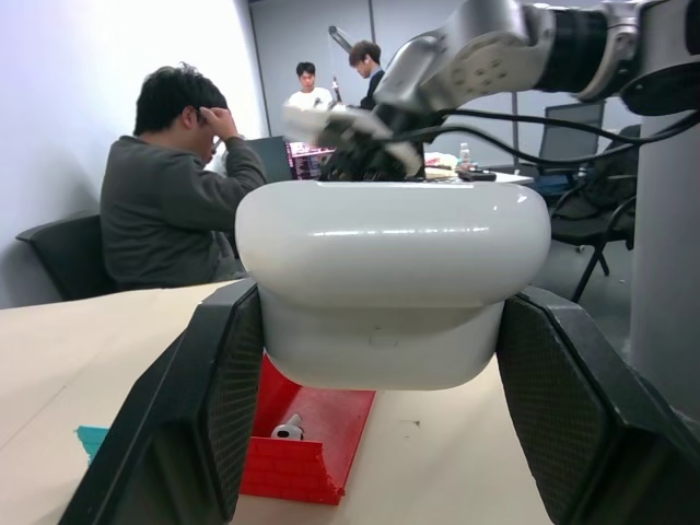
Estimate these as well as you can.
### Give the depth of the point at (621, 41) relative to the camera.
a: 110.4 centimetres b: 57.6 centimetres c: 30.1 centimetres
c: 30.1 centimetres

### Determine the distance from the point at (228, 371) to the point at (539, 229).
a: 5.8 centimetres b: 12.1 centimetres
a: 5.8 centimetres

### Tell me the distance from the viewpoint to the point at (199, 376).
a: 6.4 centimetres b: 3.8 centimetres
a: 6.4 centimetres

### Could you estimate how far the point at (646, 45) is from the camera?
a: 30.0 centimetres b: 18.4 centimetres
a: 30.0 centimetres

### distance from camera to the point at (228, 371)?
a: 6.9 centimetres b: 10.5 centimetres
a: 6.9 centimetres

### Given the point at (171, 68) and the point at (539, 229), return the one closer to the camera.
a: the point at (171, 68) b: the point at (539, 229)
b: the point at (539, 229)

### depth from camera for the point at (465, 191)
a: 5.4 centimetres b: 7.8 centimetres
b: 7.8 centimetres

